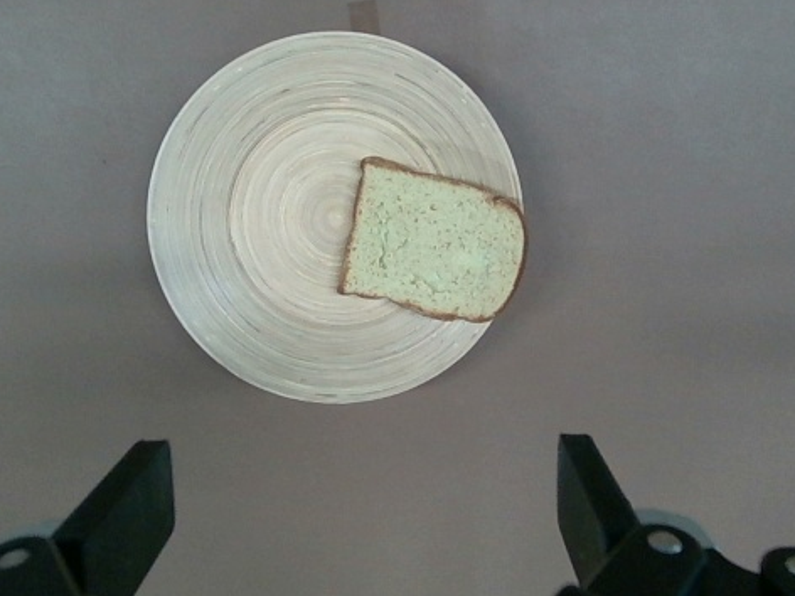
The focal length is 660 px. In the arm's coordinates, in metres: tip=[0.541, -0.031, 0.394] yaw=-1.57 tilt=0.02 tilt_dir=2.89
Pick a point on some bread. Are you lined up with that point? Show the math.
Bread: pixel (435, 241)
Going straight down, the gripper lands at: (400, 229)
Gap right in the image ≈ 0.028 m
Gap up in the image ≈ -0.008 m
Image right, in the arm's axes = (cos(yaw), sin(yaw)) = (cos(-1.57), sin(-1.57)) = (0.001, -1.000)
Image up, in the arm's axes = (-sin(yaw), cos(yaw)) = (1.000, 0.001)
Move = gap right × image right + gap up × image up = 0.028 × (0.001, -1.000) + (-0.008) × (1.000, 0.001) = (-0.008, -0.028) m
Target = tip + move = (0.541, -0.031) + (-0.008, -0.028) = (0.533, -0.059) m
Distance to move = √((-0.008)² + (-0.028)²) = 0.029 m
Lined up (within 0.02 m)? 0.029 ≥ 0.02, so no
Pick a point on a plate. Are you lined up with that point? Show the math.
Plate: pixel (256, 169)
Going straight down, the gripper lands at: (400, 229)
Gap right in the image ≈ -0.119 m
Gap up in the image ≈ 0.050 m
Image right, in the arm's axes = (cos(yaw), sin(yaw)) = (cos(-1.57), sin(-1.57)) = (0.001, -1.000)
Image up, in the arm's axes = (-sin(yaw), cos(yaw)) = (1.000, 0.001)
Move = gap right × image right + gap up × image up = -0.119 × (0.001, -1.000) + 0.050 × (1.000, 0.001) = (0.050, 0.119) m
Target = tip + move = (0.541, -0.031) + (0.050, 0.119) = (0.591, 0.088) m
Distance to move = √(0.050² + 0.119²) = 0.129 m
Lined up (within 0.02 m)? 0.129 ≥ 0.02, so no
